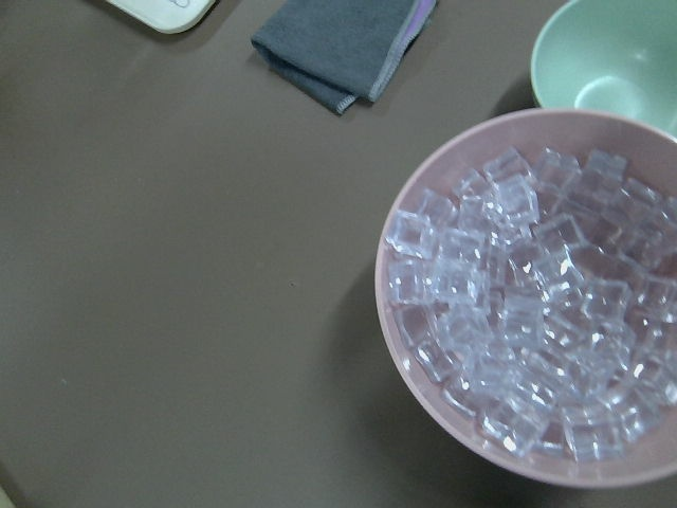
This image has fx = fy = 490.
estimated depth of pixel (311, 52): 433 millimetres.
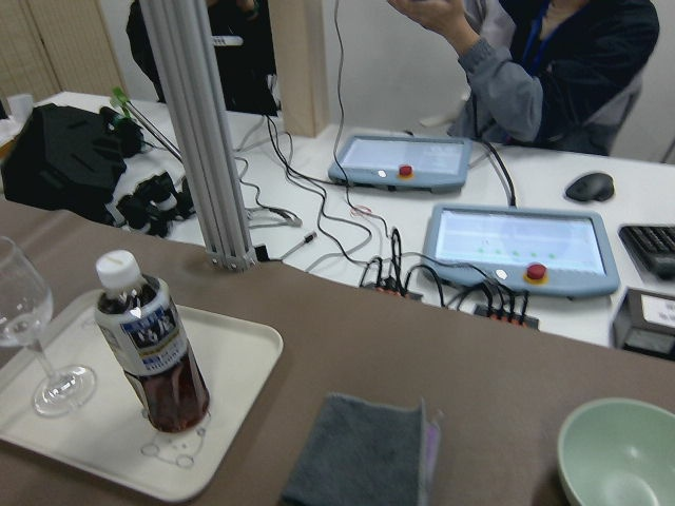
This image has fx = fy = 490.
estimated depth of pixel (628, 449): 441 millimetres.
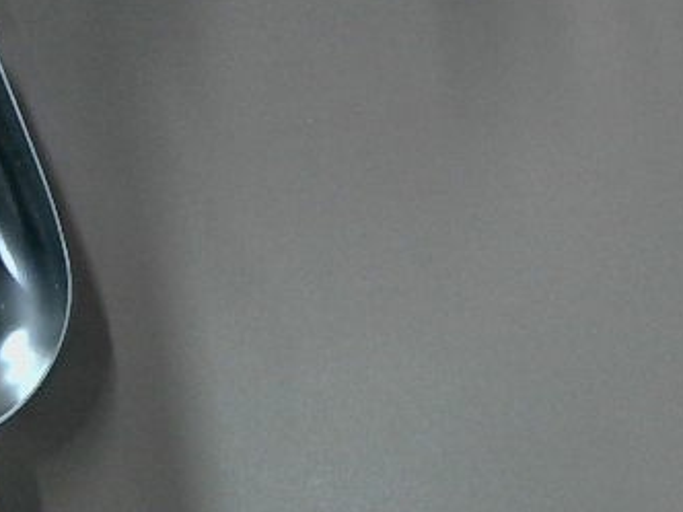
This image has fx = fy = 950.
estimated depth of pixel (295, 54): 334 millimetres.
